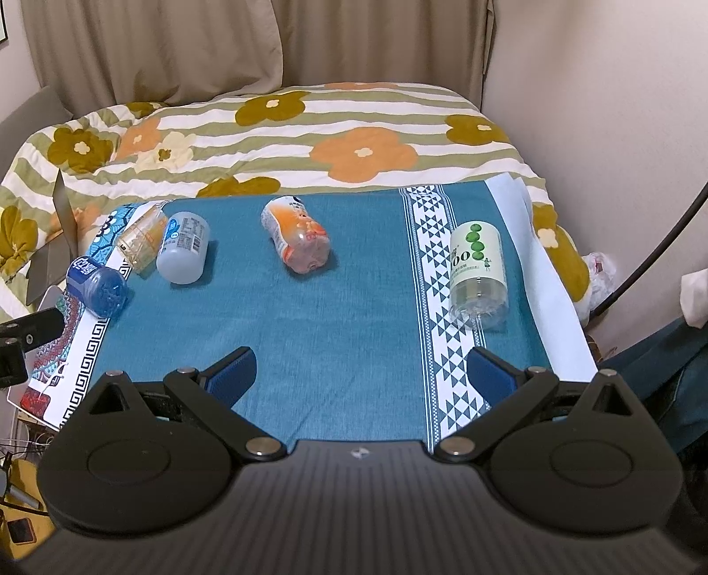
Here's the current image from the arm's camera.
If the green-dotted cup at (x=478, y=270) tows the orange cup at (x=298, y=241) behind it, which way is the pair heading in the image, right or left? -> right
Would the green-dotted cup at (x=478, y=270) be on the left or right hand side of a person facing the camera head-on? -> left
